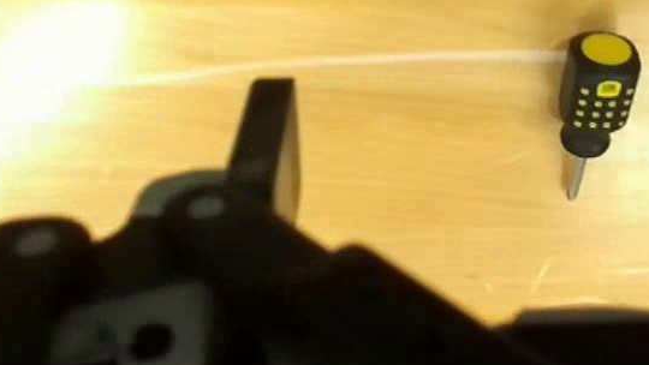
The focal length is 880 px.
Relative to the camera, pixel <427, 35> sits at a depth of 16.3 in.
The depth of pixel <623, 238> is 18.7 in.
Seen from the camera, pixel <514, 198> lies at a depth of 18.3 in.
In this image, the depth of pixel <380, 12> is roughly 16.1 in.
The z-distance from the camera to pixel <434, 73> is 16.7 in.
